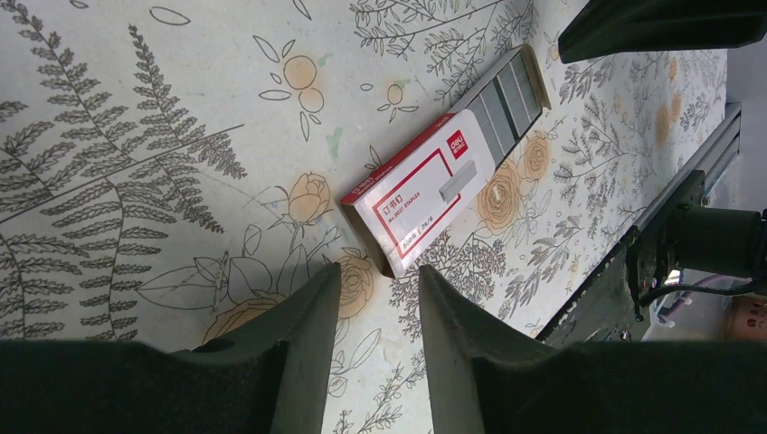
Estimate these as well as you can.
Q: What forward advance puts the fingertips level with the box at pixel column 406, row 202?
(A) 0.012 m
(B) 0.024 m
A: B
Q: Which direction, left or right, aligns the end effector with the box at pixel column 406, row 202?
(A) right
(B) left
A: A
